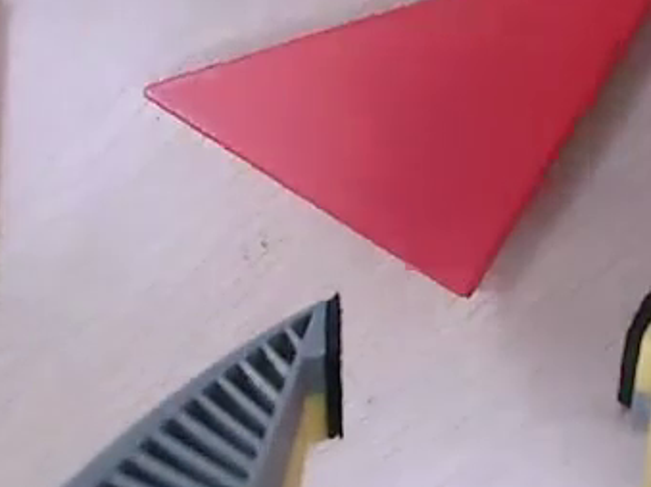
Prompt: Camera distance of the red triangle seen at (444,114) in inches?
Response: 5.5

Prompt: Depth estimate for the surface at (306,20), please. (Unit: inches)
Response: 6.0

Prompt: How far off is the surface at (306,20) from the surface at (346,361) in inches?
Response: 2.4

